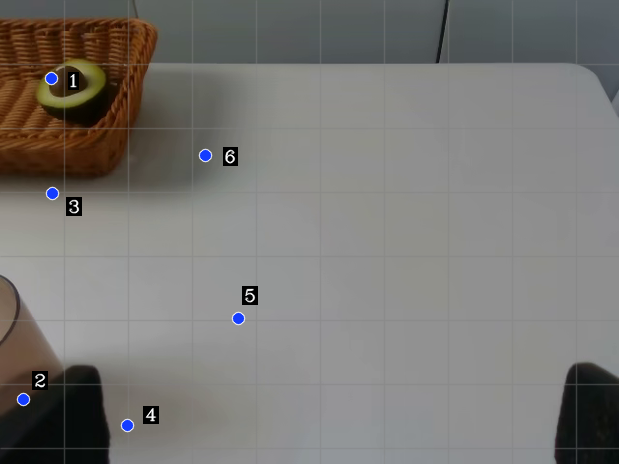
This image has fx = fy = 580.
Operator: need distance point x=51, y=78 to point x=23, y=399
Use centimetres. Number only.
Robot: 31.8
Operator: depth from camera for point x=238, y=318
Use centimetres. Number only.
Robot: 43.4
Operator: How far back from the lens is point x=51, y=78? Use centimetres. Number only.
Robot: 54.5
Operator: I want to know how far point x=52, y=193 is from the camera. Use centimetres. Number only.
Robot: 52.2
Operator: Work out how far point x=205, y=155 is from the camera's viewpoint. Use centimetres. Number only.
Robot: 55.5
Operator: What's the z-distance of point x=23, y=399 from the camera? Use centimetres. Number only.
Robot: 35.2
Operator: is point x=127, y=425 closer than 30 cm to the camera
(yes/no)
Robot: no
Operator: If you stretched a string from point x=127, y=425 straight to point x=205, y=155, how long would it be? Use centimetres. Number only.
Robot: 26.5
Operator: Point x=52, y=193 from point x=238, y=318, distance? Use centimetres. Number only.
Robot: 22.0
